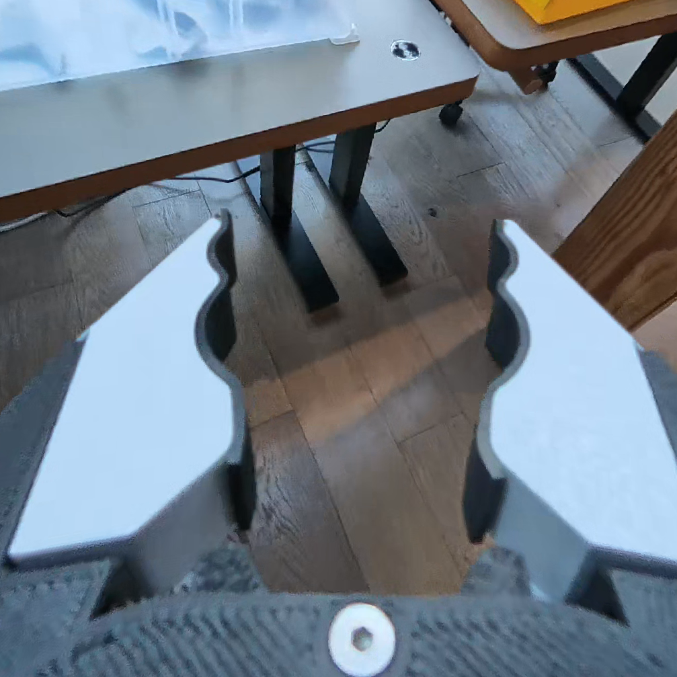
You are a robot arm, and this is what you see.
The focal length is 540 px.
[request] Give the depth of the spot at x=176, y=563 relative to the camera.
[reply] About 7.2 centimetres.
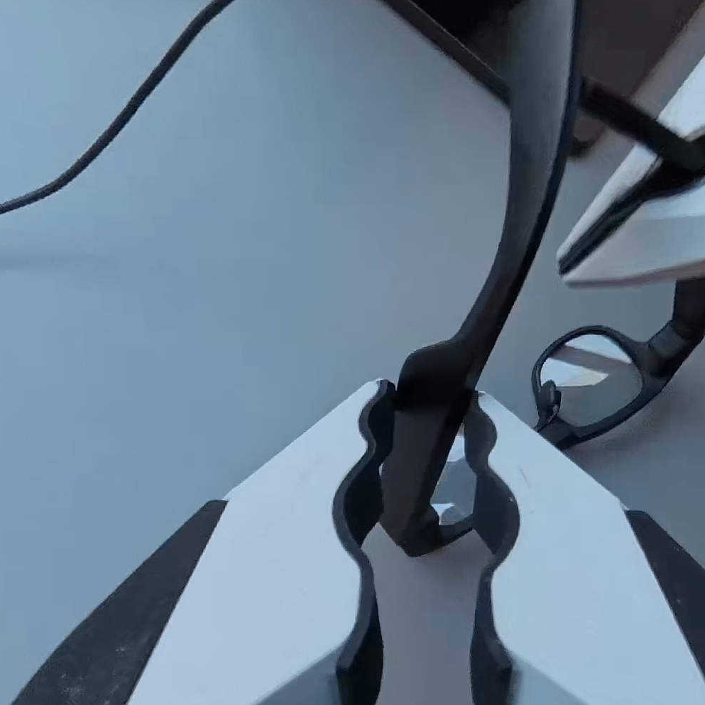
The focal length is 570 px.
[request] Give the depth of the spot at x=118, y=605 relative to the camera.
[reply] About 7.8 centimetres.
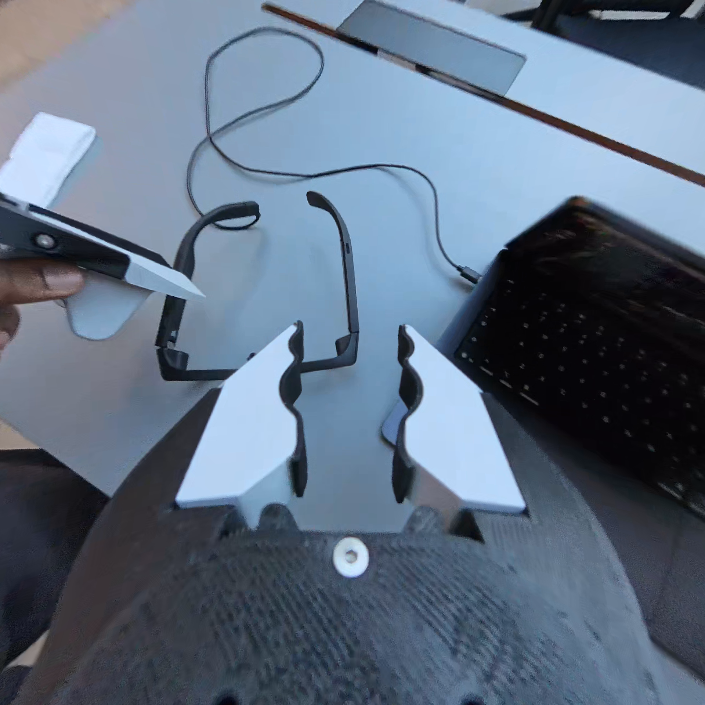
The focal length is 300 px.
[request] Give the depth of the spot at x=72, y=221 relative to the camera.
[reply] About 18.8 centimetres.
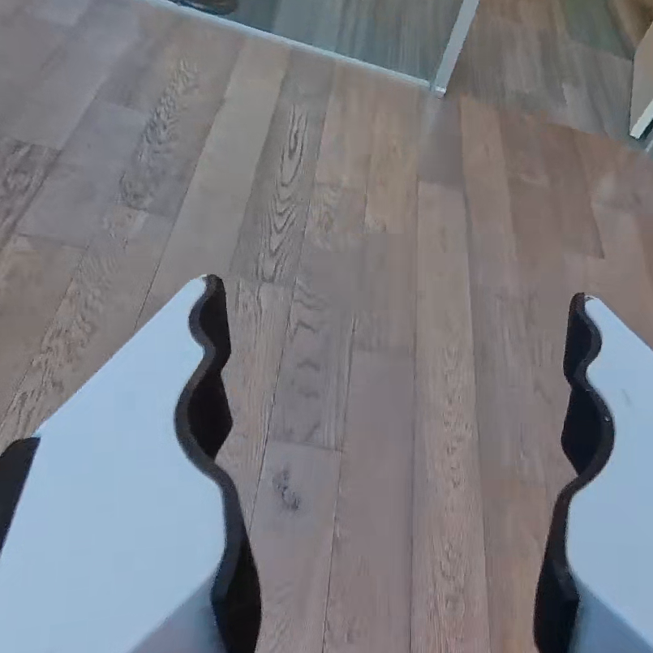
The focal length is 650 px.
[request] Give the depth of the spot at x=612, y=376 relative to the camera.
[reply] About 9.8 centimetres.
